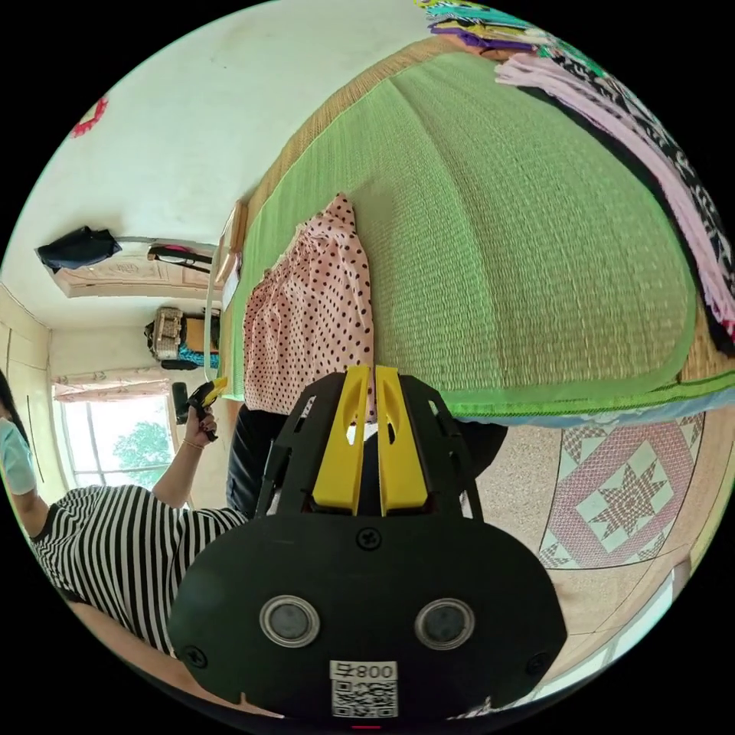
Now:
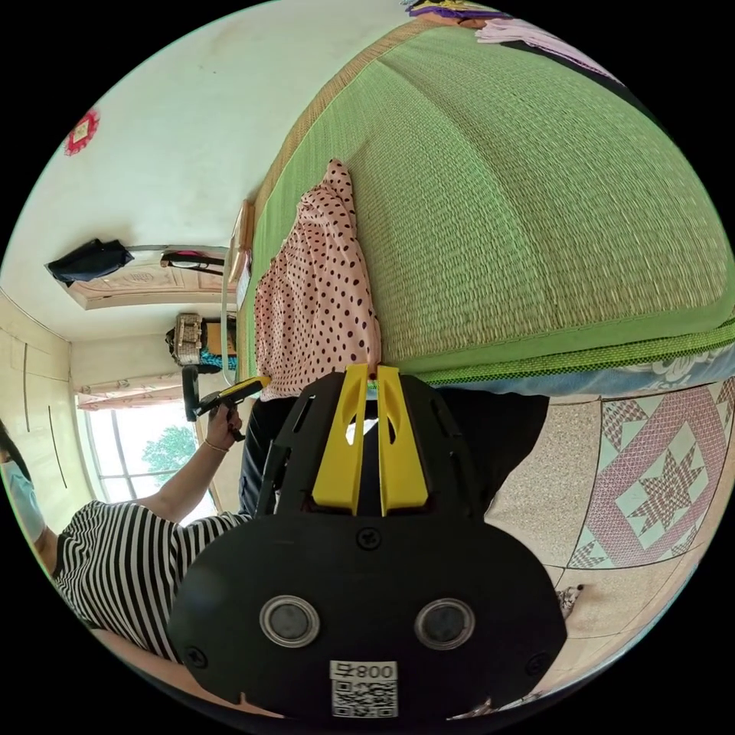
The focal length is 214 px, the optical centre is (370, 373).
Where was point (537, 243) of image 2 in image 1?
[501, 322]
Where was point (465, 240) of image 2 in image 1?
[448, 306]
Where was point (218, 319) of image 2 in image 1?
[200, 316]
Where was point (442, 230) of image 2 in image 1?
[431, 292]
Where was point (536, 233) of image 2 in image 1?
[502, 313]
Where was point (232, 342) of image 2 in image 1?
[213, 340]
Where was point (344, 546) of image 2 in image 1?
on the gripper
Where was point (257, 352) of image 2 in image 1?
[246, 356]
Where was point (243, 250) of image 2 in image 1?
[233, 252]
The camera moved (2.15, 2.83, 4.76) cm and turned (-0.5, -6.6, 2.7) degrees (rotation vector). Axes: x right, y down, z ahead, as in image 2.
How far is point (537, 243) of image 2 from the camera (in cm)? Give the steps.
Same point in image 1: (501, 322)
Lens distortion: too large to triangulate
Estimated depth ≈ 8.9 cm
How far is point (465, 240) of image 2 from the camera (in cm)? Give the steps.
Same point in image 1: (448, 306)
Lens distortion: too large to triangulate
Estimated depth ≈ 12.7 cm
